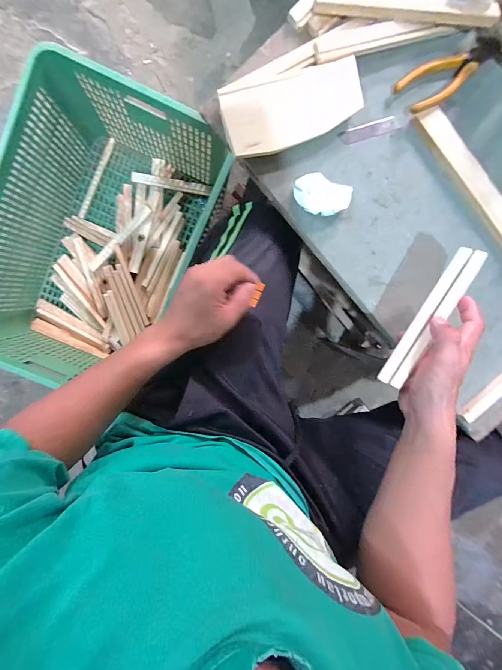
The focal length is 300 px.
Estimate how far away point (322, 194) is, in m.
0.411
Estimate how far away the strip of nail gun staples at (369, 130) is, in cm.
42.6
